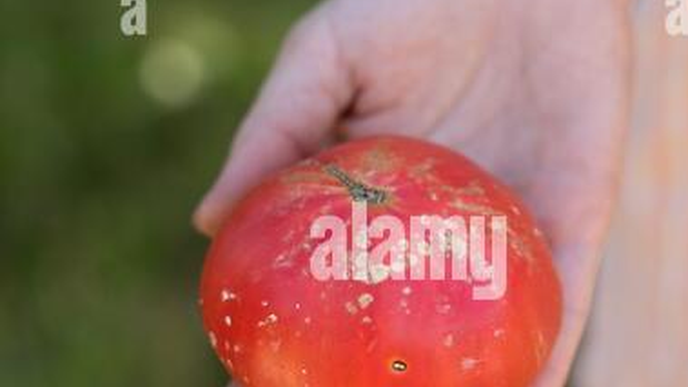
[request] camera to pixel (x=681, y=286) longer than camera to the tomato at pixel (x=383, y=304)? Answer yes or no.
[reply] Yes.
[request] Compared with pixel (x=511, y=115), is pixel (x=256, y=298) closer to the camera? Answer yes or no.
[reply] Yes.
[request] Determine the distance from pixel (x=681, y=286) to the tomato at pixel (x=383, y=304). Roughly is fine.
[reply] 17 centimetres.
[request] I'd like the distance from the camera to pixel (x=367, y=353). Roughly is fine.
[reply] 43 centimetres.
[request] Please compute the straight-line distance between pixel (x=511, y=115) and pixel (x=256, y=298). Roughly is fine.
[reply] 15 centimetres.
